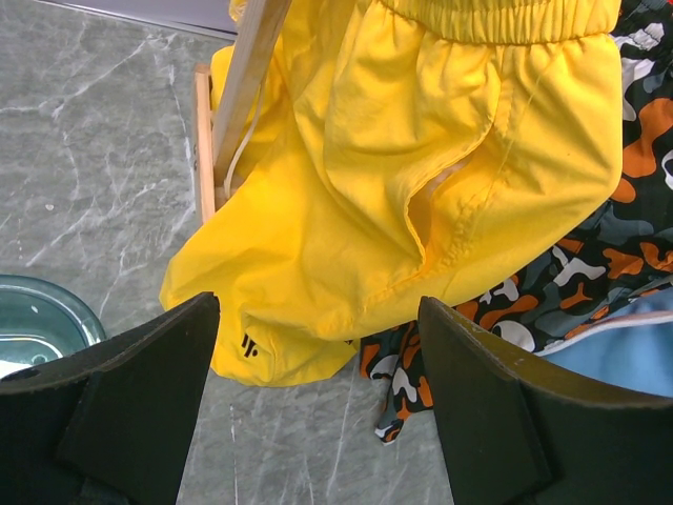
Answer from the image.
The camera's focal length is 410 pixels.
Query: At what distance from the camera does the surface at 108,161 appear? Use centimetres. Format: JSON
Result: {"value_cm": 46.9}
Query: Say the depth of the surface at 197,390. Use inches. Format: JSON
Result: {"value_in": 5.0}
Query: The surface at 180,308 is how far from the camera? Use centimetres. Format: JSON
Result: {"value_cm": 12.5}
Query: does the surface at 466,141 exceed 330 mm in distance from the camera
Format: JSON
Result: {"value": false}
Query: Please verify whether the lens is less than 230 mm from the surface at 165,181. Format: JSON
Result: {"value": false}
